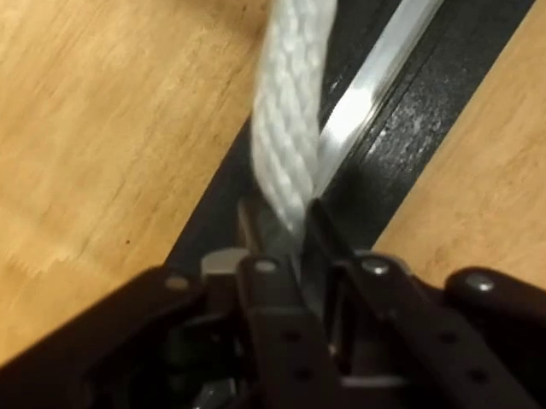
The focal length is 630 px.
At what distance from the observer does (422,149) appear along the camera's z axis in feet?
0.811

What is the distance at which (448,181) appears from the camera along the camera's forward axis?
1.007 ft

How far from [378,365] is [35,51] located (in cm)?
24.6

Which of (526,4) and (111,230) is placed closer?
(526,4)

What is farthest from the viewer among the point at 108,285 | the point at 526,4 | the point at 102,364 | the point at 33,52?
the point at 108,285

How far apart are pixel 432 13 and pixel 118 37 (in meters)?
0.142

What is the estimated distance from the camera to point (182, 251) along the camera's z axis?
25.2 cm

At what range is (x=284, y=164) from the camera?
0.160 m

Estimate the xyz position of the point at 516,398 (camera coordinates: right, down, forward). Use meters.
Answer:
(0.031, 0.025, 0.089)

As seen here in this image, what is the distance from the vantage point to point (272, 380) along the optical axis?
0.089 metres

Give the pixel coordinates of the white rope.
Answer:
(295, 61)

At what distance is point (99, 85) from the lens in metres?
0.296

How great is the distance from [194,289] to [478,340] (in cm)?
4.8

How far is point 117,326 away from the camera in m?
0.104

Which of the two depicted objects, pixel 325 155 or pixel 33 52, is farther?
pixel 33 52

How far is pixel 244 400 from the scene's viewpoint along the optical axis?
9.4 cm

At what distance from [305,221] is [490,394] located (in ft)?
0.249

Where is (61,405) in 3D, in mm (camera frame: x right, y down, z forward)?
(-30, 29, 87)
